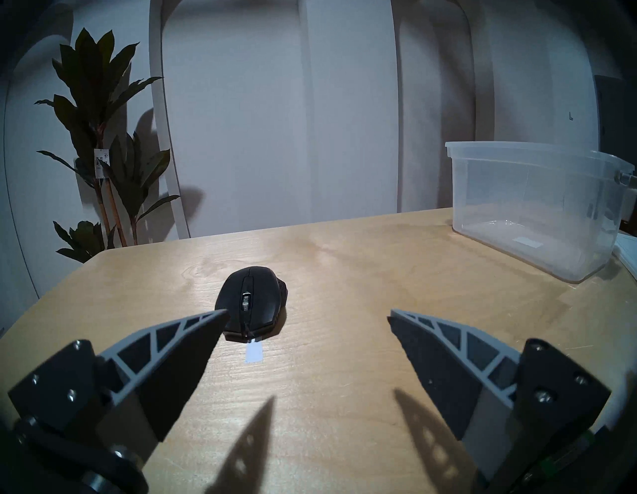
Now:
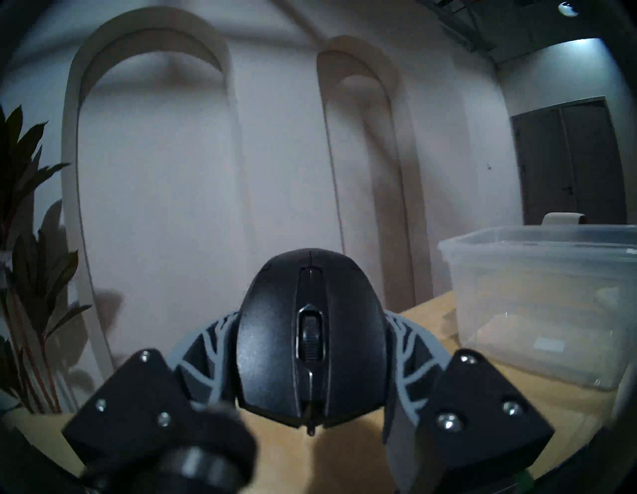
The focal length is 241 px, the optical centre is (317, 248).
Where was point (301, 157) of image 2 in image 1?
[368, 74]
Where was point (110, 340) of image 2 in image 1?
[191, 227]
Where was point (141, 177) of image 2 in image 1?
[220, 90]
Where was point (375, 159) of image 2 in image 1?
[448, 84]
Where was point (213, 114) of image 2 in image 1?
[285, 31]
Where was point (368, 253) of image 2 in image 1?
[426, 181]
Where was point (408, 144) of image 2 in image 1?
[485, 72]
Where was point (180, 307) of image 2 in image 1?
[250, 207]
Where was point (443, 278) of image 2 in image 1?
hidden
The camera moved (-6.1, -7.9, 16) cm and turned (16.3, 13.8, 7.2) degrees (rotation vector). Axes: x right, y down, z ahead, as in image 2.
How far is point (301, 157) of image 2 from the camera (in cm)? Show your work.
In image 1: (368, 74)
Lens distortion: too large to triangulate
Estimated depth ≈ 130.3 cm
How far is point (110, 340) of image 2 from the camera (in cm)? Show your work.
In image 1: (191, 227)
Lens distortion: too large to triangulate
Estimated depth ≈ 102.7 cm
